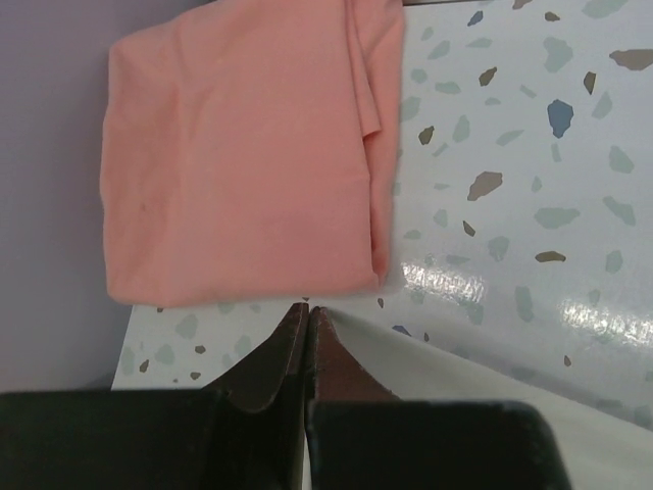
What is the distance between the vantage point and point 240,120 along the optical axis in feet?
0.921

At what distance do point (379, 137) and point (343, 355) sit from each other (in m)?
0.189

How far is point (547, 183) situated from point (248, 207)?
7.18 inches

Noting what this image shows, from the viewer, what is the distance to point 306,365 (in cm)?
8.9

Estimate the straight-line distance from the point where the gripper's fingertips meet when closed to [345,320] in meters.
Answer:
0.110

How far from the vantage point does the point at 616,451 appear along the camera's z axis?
185 mm

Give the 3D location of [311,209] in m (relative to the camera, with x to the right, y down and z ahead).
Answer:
(-0.013, -0.024, 0.249)

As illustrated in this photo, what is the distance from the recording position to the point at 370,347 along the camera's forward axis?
0.803 ft

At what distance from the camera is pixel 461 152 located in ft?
0.783

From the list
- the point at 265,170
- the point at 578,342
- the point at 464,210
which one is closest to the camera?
the point at 578,342

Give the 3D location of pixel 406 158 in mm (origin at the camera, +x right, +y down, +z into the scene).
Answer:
(47, -57, 254)

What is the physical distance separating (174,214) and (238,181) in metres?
0.062

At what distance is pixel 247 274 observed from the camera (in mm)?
261

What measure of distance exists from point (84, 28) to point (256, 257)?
0.766 ft

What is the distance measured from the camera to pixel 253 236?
0.864ft

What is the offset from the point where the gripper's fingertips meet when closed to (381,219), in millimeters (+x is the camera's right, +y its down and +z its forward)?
(37, -42, 94)

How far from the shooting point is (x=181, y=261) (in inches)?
11.39

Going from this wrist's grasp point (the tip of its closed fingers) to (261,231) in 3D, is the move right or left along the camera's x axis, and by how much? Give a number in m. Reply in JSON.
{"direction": "left", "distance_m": 0.039}

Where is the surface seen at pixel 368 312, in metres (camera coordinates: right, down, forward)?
(0.023, 0.041, 0.251)

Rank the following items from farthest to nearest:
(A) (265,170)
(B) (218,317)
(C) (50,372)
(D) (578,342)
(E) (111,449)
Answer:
(C) (50,372), (B) (218,317), (A) (265,170), (D) (578,342), (E) (111,449)

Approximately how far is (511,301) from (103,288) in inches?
13.36

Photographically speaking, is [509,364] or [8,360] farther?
[8,360]

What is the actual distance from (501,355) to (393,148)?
0.454 ft

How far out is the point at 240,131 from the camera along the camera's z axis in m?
0.280

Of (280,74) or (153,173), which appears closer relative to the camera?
(280,74)

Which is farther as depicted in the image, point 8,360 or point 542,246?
point 8,360

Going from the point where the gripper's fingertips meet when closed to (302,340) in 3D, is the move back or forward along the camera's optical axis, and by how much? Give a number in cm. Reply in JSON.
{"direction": "back", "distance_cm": 4.3}
